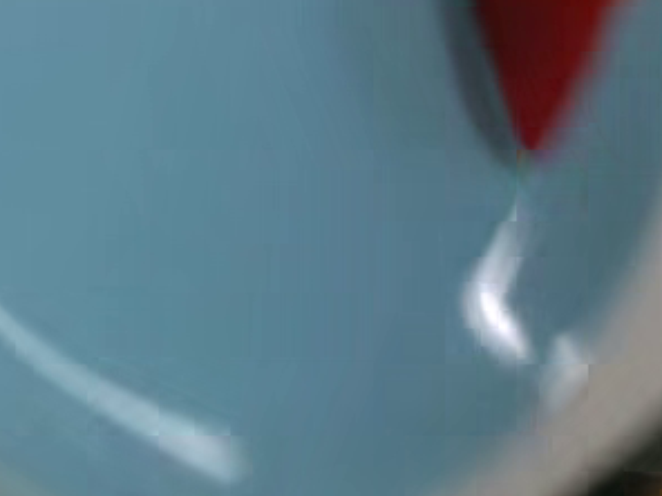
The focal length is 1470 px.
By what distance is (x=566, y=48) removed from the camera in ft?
0.949

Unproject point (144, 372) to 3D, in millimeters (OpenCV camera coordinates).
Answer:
(-32, 21, 256)

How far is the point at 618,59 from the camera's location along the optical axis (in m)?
0.316

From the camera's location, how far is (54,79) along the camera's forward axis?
0.802 feet

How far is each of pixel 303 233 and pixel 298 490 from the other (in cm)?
4.7

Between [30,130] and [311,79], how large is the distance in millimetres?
57

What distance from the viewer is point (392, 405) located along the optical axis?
0.283 m

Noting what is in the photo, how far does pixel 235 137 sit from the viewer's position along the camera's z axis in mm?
265

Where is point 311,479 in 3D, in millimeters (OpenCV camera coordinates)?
(-4, 43, 272)

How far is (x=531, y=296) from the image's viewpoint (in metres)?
0.306

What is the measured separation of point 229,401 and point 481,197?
70 mm

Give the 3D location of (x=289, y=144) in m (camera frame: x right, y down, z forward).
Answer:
(-0.008, -0.019, 0.272)

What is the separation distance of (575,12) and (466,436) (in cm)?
8.7

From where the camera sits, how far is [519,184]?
30.5cm

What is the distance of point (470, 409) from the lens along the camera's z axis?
0.293m

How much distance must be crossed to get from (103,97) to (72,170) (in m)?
0.014

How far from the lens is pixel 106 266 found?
25.1cm

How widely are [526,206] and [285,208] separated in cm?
5.9
